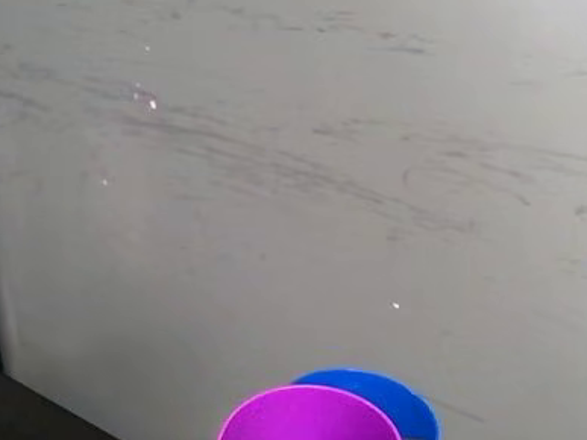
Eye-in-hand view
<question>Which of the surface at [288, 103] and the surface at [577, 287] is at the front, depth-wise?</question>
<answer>The surface at [577, 287]</answer>
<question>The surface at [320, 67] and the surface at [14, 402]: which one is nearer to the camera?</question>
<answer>The surface at [14, 402]</answer>
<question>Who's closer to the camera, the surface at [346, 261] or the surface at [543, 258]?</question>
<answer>The surface at [543, 258]</answer>
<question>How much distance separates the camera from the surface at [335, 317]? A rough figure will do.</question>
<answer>About 25 inches</answer>
